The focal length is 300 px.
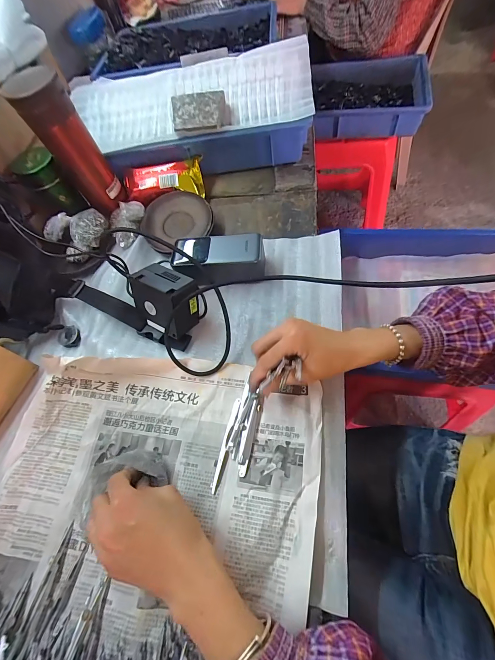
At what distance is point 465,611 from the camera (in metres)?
0.286

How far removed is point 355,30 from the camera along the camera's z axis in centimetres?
77.3

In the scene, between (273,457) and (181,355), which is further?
(181,355)

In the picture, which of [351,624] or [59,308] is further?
[59,308]

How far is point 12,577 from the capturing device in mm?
300

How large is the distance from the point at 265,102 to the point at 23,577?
68.7 cm

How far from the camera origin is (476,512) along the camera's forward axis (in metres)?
0.320

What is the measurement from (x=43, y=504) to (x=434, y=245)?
0.697m

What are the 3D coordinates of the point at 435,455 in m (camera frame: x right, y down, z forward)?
(0.244, 0.162, 0.387)

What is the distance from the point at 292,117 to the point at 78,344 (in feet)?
1.550

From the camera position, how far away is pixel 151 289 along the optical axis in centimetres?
35.6

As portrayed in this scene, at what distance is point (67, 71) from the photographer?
72.6 cm

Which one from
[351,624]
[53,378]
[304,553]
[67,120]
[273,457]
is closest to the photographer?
[351,624]

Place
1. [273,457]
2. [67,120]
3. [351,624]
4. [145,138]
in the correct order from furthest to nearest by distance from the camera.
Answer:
[145,138]
[67,120]
[273,457]
[351,624]

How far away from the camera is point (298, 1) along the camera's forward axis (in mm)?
792

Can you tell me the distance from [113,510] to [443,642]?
0.323m

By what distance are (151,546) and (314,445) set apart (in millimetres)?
174

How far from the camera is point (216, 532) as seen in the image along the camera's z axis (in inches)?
11.41

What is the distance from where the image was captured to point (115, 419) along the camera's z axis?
1.170ft

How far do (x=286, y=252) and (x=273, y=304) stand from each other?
9.3 centimetres

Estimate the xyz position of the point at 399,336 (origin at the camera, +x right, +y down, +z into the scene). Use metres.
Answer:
(0.159, 0.006, 0.310)

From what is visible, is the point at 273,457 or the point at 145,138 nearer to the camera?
the point at 273,457

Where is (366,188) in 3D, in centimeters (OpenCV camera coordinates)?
(49.8, -59.5, 125.4)
